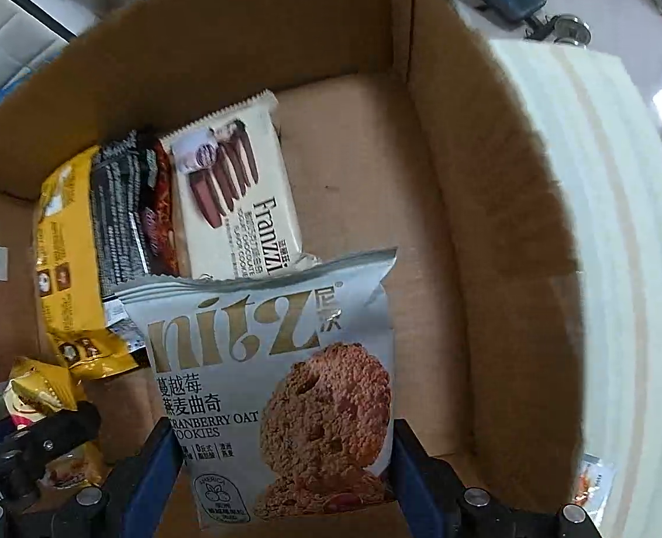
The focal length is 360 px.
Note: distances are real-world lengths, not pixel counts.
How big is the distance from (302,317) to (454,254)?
0.126m

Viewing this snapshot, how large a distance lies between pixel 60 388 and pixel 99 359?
41 mm

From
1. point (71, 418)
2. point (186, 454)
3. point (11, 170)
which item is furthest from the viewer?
point (11, 170)

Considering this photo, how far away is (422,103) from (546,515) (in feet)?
0.597

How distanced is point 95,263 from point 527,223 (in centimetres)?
22.4

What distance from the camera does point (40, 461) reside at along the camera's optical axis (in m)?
0.100

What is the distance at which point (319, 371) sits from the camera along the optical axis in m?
0.090

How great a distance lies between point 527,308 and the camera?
0.360ft

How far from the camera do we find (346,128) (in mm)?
211

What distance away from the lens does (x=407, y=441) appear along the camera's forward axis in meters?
0.095

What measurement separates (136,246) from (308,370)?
0.500ft

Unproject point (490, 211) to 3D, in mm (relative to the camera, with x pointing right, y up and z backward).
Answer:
(61, 24, -127)

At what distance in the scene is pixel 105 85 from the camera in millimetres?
160

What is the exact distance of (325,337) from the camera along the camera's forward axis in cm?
9.1

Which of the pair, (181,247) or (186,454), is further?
(181,247)

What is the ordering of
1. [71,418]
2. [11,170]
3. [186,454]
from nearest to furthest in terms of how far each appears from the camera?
[186,454], [71,418], [11,170]

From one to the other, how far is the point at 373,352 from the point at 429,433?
125 millimetres

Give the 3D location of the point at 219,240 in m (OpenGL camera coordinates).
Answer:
(-0.059, 0.016, -0.186)

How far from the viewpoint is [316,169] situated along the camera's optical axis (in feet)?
0.692

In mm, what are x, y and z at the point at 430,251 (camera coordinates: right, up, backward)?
(56, 11, -197)

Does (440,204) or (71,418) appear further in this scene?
(440,204)

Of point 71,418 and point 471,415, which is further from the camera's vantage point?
point 471,415

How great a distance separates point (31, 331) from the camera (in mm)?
226
